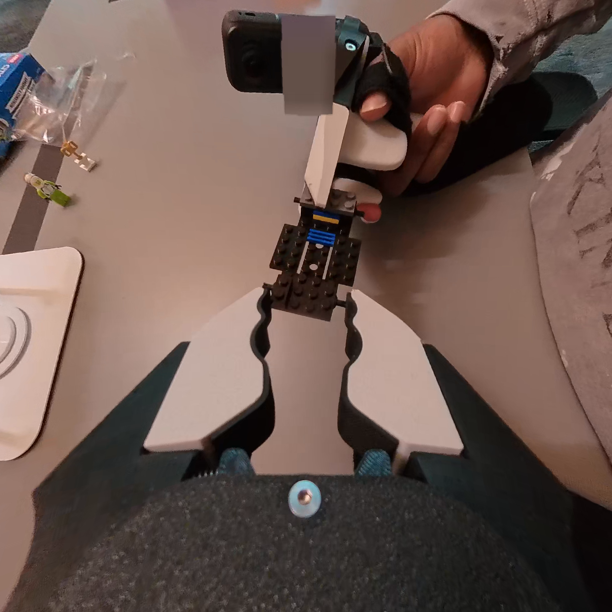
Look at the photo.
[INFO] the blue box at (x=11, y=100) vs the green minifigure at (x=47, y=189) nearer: The green minifigure.
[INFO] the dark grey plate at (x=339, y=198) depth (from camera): 16.4 centimetres.
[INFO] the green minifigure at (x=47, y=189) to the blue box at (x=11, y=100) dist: 19.7 centimetres.
